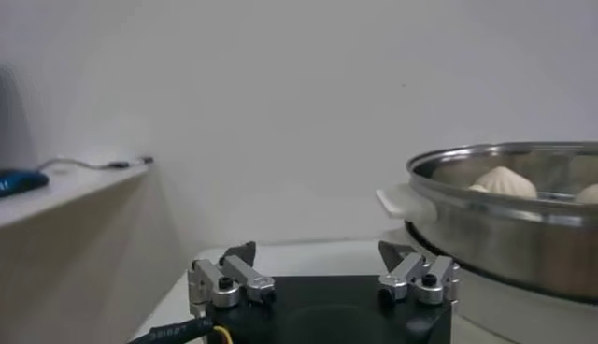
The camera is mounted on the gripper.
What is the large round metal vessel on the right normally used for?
It is normally used for cooking food, such as by steaming.

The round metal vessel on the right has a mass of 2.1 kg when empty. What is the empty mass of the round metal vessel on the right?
Its empty mass is 2.1 kg.

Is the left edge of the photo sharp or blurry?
Somewhat blurry

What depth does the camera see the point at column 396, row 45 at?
Around 59.0 centimetres.

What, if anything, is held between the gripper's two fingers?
The gripper isn't holding anything.

